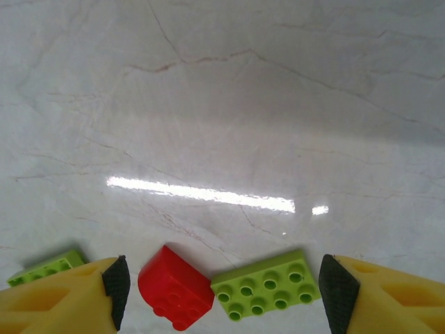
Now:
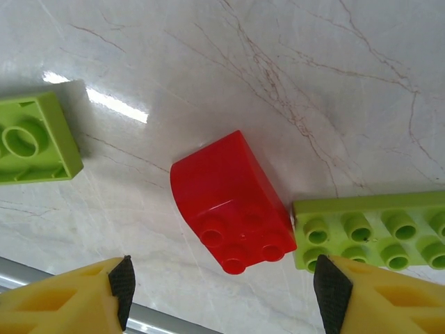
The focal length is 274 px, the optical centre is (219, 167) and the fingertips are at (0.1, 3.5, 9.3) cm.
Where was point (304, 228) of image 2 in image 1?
[216, 293]
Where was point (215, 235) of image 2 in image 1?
[161, 309]
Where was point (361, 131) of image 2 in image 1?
[226, 230]
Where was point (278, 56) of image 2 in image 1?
[165, 207]
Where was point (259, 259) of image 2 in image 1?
[190, 319]
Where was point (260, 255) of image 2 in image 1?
[190, 317]
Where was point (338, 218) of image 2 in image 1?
[238, 281]
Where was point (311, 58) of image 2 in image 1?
[180, 204]
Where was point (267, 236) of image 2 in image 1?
[189, 305]
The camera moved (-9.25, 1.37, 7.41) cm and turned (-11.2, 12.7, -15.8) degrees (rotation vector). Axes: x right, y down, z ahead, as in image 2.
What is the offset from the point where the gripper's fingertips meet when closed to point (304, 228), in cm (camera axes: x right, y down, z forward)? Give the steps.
In image 1: (216, 293)
Lens distortion: small
With the camera's turn undone = (216, 293) rotated by (11.2, -12.7, 15.8) degrees = (130, 223)
Parallax in x = 130 - 304 = -174 px
Pixels from centre = 130 - 219 = -89 px
Depth = (focal length * move right - pixels from centre * move ahead) / parallax = (274 * (-9.25) - (-89) * 7.41) / (-174) = (-2534.5 - (-659.49)) / (-174) = -1875.01 / (-174) = 10.8 cm
Right of the camera = (x - centre x) * depth / focal length = (304 - 219) * 10.8 / 274 = 3.4 cm
Down from the camera = (y - centre y) * depth / focal length = (228 - 167) * 10.8 / 274 = 2.4 cm
From the fingertips = (right, down, depth) - fingertips = (3.4, 2.4, 10.8) - (0.1, 3.5, 9.3) = (3.3, -1.1, 1.5) cm
Would closing now pinch that exact spot? no
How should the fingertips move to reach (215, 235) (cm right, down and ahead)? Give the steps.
In image 1: (161, 309)
Lens distortion: small
With the camera's turn undone = (161, 309) rotated by (11.2, -12.7, 15.8) degrees = (70, 227)
Parallax in x = 70 - 215 = -145 px
Pixels from centre = 70 - 219 = -149 px
Depth = (focal length * move right - pixels from centre * move ahead) / parallax = (274 * (-9.25) - (-149) * 7.41) / (-145) = (-2534.5 - (-1104.09)) / (-145) = -1430.41 / (-145) = 9.9 cm
Right of the camera = (x - centre x) * depth / focal length = (215 - 219) * 9.9 / 274 = -0.1 cm
Down from the camera = (y - centre y) * depth / focal length = (235 - 167) * 9.9 / 274 = 2.5 cm
From the fingertips = (right, down, depth) - fingertips = (-0.1, 2.5, 9.9) - (0.1, 3.5, 9.3) = (-0.2, -1.0, 0.6) cm
Would closing now pinch that exact spot? maybe
